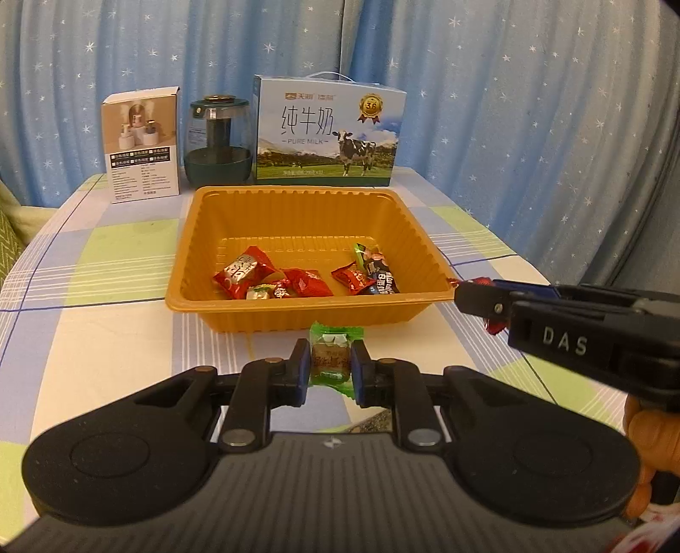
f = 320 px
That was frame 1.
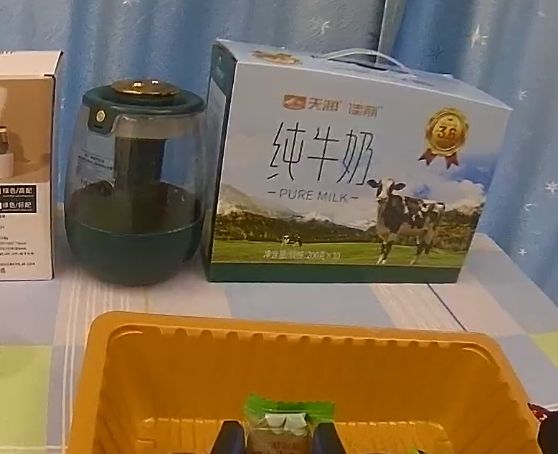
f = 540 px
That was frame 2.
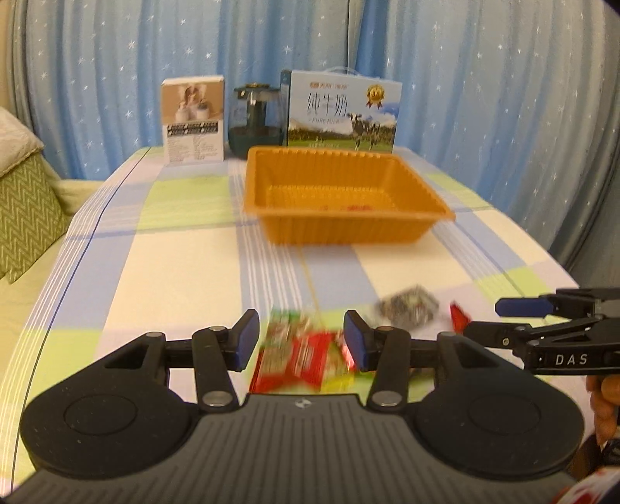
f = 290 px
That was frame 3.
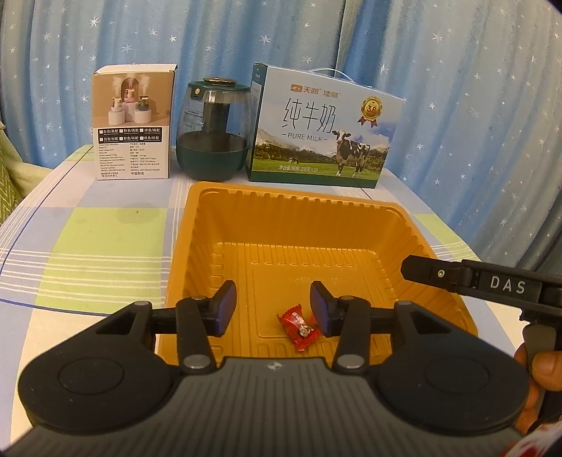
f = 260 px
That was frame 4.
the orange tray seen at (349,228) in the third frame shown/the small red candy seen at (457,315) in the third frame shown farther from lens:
The orange tray
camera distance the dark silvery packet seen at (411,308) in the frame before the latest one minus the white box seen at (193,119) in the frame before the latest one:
-27 cm
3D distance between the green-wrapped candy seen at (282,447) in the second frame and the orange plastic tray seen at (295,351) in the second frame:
18 cm
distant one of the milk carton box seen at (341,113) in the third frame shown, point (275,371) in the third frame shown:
The milk carton box seen at (341,113) in the third frame shown
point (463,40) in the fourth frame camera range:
45 cm
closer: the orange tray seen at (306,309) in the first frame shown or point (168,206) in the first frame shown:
The orange tray seen at (306,309) in the first frame shown
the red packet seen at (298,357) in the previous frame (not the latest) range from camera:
20 cm
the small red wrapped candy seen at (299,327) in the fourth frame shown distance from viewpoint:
21 cm
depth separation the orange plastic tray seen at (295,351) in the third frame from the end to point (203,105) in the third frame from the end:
11 cm
